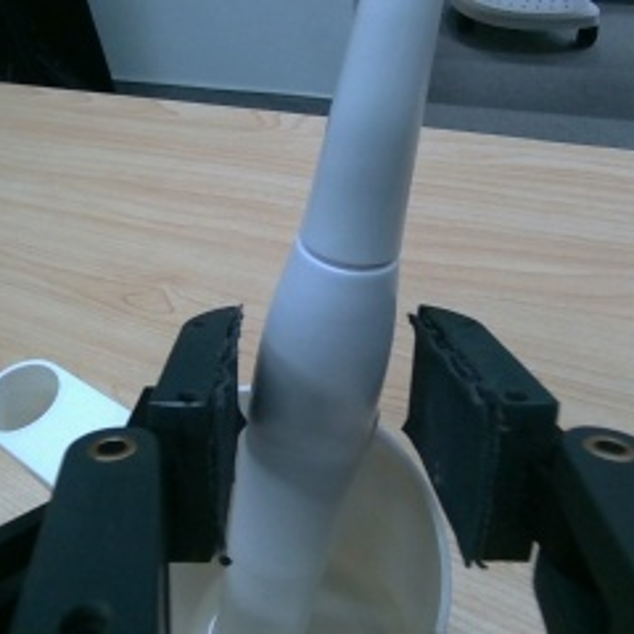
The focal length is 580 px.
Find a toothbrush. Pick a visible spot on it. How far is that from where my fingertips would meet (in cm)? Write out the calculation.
Where the fingertips would meet: pixel (324, 350), depth: about 11.2 cm
Toothbrush: pixel (331, 313), depth: about 8.4 cm
Ahead = object depth - fingertip depth = 8.4 - 11.2 = -2.8 cm
Right of the fingertips: about -0.1 cm
Down from the fingertips: about -0.7 cm
Straight-line distance = sqrt(ahead^2 + right^2 + down^2) = sqrt((-2.8)^2 + (-0.1)^2 + (-0.7)^2) = 2.9 cm
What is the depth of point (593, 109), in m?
1.37
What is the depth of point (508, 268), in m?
0.28
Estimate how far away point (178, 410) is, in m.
0.07
